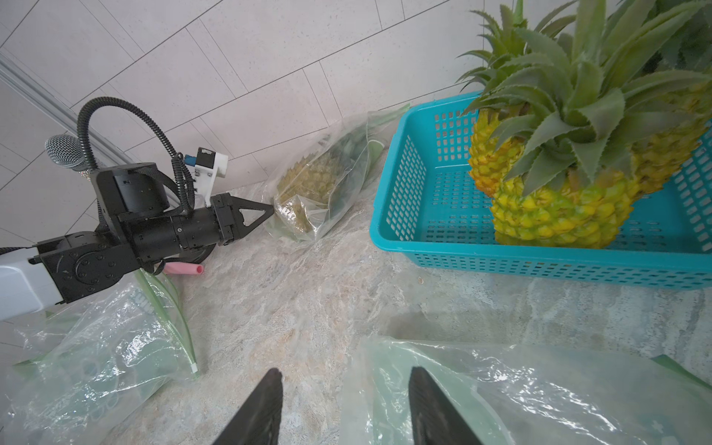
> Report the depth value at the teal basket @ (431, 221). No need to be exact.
~41 centimetres
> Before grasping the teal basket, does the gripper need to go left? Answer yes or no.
No
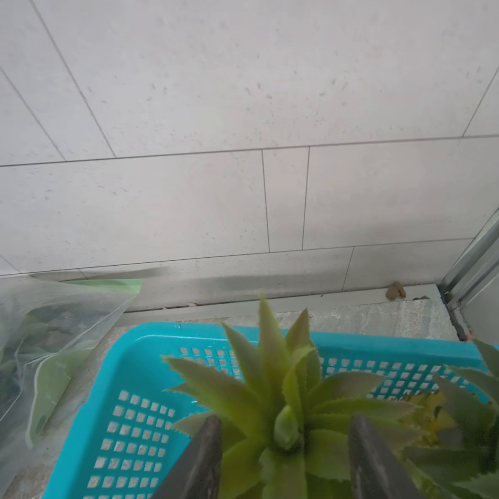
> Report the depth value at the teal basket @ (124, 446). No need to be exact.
~23 centimetres
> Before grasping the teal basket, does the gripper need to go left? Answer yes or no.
Yes
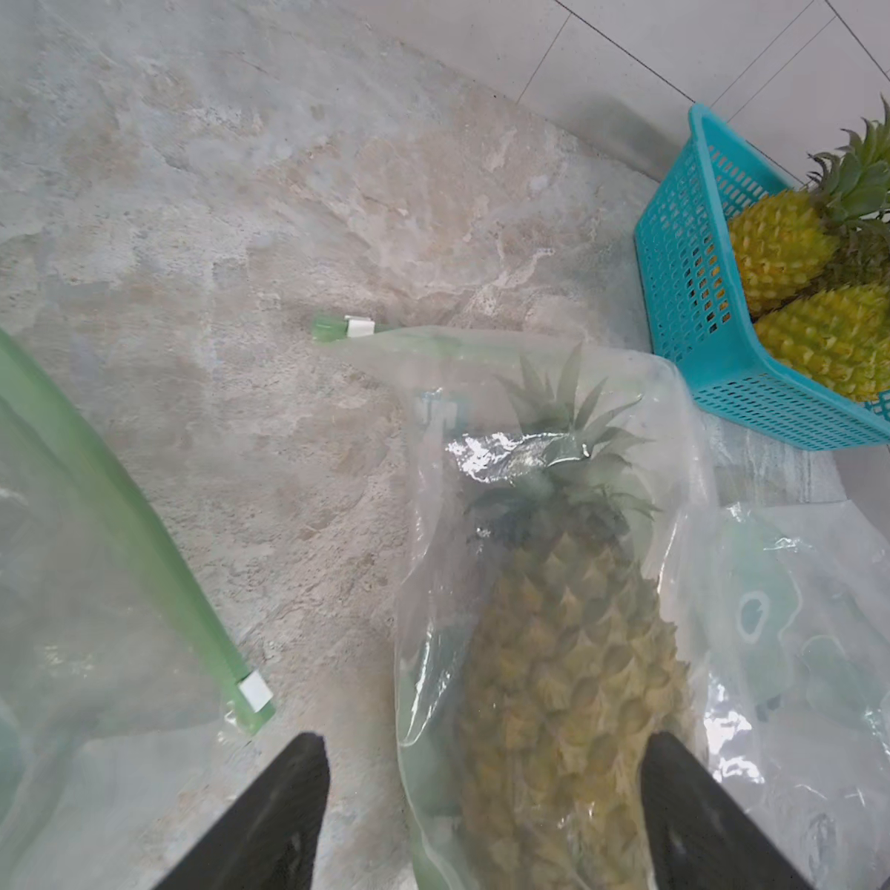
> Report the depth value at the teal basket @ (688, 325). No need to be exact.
~43 centimetres
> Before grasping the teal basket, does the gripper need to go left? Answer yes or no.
No
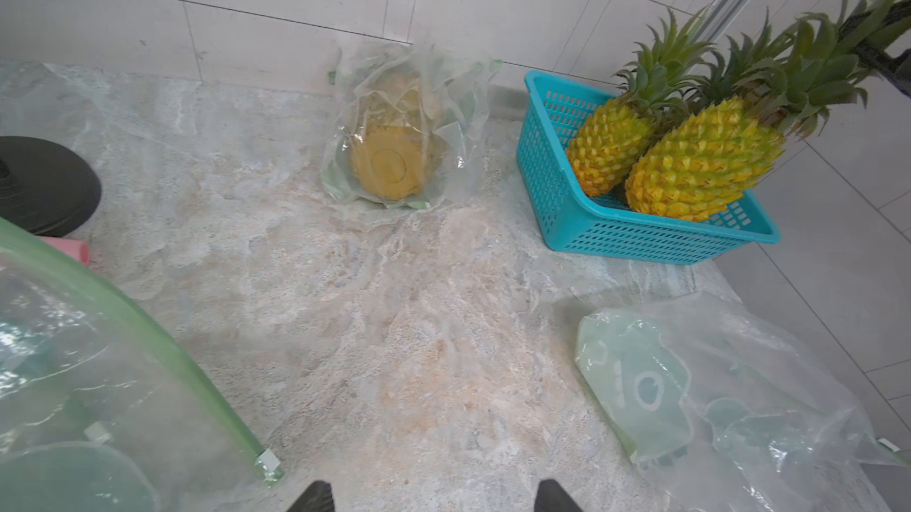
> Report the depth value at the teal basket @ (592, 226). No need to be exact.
~41 centimetres
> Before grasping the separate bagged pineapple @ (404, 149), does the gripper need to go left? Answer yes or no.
Yes
